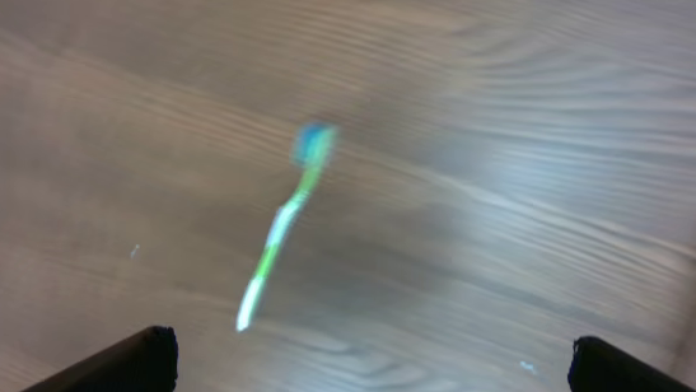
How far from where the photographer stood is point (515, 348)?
32.5 cm

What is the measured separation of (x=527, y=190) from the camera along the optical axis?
31.9 centimetres

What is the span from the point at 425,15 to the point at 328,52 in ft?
0.272

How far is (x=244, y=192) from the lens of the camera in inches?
14.11

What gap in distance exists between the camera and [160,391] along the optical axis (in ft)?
0.299

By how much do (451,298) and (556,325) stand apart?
86mm

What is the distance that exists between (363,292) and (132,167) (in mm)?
230

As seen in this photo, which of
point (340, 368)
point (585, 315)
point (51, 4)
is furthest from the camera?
point (51, 4)

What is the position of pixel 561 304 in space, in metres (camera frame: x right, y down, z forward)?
(0.171, 0.087, 0.318)

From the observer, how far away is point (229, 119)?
0.358m

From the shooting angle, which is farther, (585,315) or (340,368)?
(340,368)

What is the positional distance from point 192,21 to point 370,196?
8.39 inches

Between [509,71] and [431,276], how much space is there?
17.4 centimetres

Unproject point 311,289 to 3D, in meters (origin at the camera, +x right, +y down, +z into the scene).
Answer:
(-0.031, 0.080, 0.352)

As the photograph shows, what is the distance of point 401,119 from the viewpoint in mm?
334

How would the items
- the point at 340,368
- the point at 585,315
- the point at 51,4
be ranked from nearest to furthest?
the point at 585,315 < the point at 340,368 < the point at 51,4

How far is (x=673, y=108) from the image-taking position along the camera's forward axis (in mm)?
299

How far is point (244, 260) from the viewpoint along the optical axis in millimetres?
361

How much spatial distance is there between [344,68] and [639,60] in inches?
8.98

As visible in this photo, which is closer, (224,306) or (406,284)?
(406,284)

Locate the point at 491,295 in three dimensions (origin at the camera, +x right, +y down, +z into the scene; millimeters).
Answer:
(117, 81, 327)

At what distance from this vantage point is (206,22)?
35.9 centimetres

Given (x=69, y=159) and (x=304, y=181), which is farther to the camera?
(x=69, y=159)
